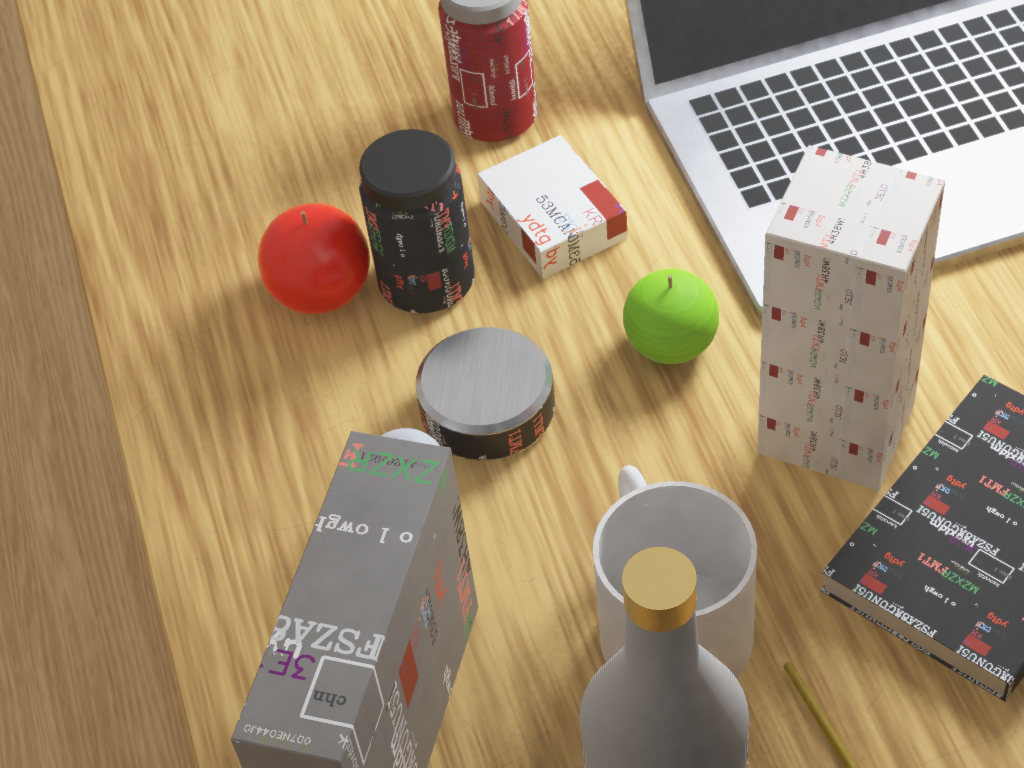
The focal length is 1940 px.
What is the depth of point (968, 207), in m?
1.280
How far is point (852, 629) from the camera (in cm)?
110.5
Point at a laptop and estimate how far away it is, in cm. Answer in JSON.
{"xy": [839, 96], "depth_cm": 135.4}
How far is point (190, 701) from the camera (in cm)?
110.9
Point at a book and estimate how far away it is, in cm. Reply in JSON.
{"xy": [950, 546], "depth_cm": 111.0}
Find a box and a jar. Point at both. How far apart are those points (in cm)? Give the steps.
Box: at (552, 206), depth ≈ 128.8 cm
Jar: at (416, 220), depth ≈ 119.9 cm
Offset in the image plane ≈ 8.8 cm
Depth offset = 128.8 - 119.9 = 8.9 cm
Total distance = sqrt(offset in the image plane^2 + depth offset^2) = sqrt(8.8^2 + 8.9^2) = 12.5 cm
